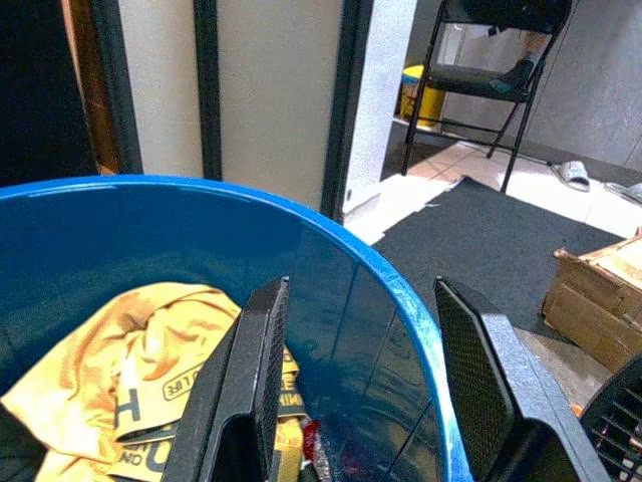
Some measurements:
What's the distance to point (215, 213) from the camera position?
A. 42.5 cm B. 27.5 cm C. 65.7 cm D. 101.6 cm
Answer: B
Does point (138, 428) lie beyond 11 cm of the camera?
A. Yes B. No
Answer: A
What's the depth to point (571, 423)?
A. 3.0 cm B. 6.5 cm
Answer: B
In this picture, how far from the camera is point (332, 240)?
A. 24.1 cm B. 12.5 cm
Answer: A
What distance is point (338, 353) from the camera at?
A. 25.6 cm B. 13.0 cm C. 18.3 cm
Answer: A
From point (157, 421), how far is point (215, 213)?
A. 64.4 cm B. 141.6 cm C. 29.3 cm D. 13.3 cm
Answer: D
